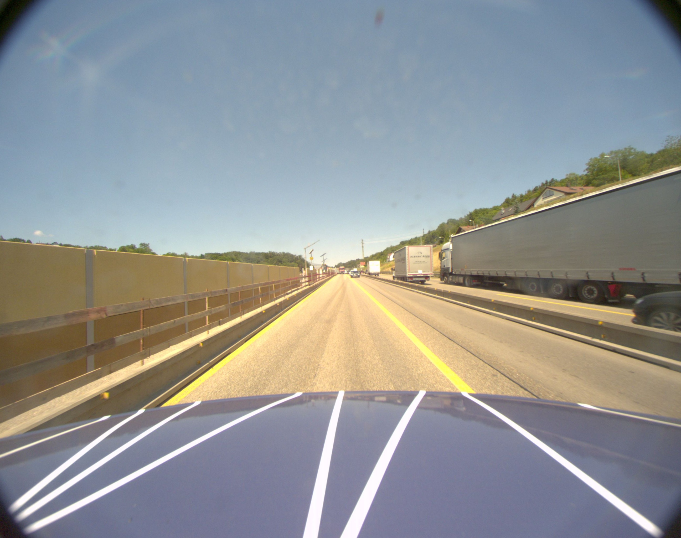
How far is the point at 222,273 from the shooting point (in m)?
17.5

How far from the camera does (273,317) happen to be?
800 centimetres

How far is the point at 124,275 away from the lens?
383 inches

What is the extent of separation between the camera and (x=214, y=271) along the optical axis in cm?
1647

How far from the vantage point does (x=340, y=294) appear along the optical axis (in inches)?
628

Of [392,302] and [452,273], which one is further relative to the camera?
[452,273]

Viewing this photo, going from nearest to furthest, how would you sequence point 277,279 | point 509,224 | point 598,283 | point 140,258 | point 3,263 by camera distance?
point 3,263
point 598,283
point 140,258
point 509,224
point 277,279

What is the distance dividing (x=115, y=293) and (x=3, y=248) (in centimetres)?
335

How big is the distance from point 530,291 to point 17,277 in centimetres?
1858

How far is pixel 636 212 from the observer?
718 centimetres

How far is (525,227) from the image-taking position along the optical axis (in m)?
11.6

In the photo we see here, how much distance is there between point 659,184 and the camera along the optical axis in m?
6.71

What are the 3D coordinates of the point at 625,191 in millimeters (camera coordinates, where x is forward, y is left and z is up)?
(7382, -8768, 2461)

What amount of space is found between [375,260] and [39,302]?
152 feet

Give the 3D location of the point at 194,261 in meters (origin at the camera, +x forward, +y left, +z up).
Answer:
(14.39, 8.84, 0.62)

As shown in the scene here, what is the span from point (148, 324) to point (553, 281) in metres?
17.7

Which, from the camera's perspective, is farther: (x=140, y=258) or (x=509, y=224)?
(x=509, y=224)

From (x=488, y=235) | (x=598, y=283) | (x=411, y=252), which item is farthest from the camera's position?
(x=411, y=252)

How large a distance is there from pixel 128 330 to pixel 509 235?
18320 millimetres

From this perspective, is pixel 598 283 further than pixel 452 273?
No

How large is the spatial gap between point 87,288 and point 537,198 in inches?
3537

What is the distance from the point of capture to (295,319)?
27.3 feet

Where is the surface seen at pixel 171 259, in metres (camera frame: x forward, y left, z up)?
(12.44, 8.85, 0.63)
